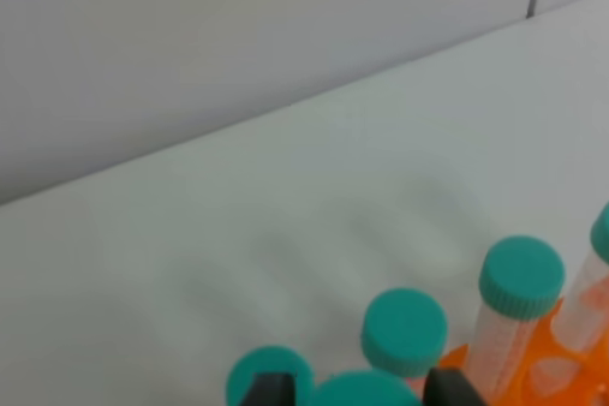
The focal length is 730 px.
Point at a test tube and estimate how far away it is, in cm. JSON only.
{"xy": [404, 332], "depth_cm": 17.3}
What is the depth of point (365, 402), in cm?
10.6
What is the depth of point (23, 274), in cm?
31.4
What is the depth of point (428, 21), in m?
0.401
